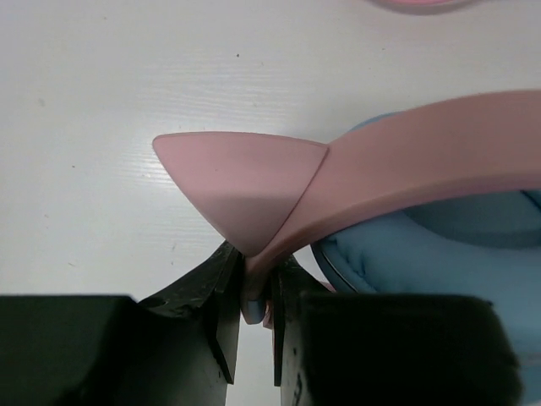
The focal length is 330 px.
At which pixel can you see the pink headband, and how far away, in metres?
[423, 156], 0.071 metres

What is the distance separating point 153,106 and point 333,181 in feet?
0.92

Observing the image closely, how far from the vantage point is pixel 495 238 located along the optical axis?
9.6 cm

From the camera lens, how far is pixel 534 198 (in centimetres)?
9.6

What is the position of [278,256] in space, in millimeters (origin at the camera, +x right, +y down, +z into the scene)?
(2, 16, 102)

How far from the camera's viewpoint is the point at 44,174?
34.0cm

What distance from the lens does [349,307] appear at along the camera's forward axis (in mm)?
34

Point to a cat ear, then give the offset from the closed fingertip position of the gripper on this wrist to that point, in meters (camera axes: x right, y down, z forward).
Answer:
(237,186), offset (-0.003, -0.022, -0.055)

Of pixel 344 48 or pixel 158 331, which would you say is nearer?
pixel 158 331

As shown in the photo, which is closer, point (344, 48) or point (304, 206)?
point (304, 206)

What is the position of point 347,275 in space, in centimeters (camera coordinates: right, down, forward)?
(2.3, 2.0, 9.8)

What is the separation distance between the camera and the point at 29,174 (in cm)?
34.2

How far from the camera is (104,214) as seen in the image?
13.39 inches

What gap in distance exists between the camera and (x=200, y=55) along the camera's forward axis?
12.03 inches

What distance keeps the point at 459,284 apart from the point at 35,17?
410 mm

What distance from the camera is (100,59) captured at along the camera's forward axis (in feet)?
1.03

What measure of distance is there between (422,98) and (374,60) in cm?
5.4

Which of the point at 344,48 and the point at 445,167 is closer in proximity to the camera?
the point at 445,167

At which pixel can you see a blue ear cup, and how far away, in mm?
(423, 244), 93 mm

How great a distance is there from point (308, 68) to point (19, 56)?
28.2 centimetres
